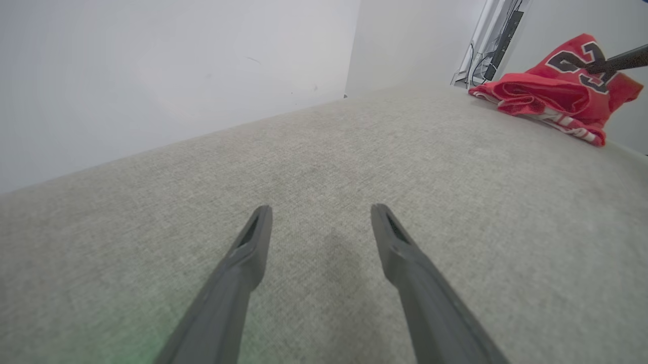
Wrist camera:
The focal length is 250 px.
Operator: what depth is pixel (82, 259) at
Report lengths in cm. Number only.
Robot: 10.9
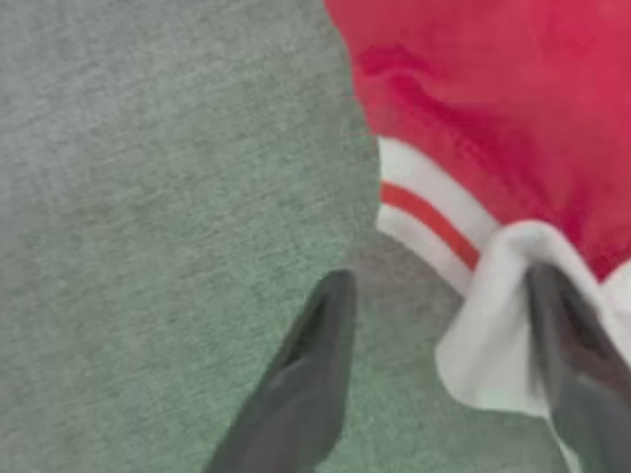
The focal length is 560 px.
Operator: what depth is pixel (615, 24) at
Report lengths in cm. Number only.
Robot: 9.5
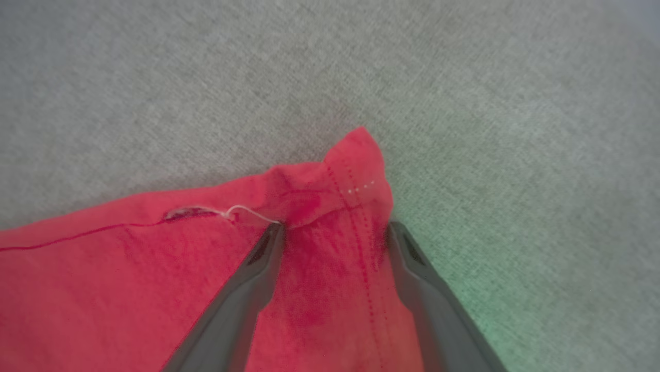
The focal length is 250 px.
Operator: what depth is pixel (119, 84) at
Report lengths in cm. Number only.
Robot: 11.1
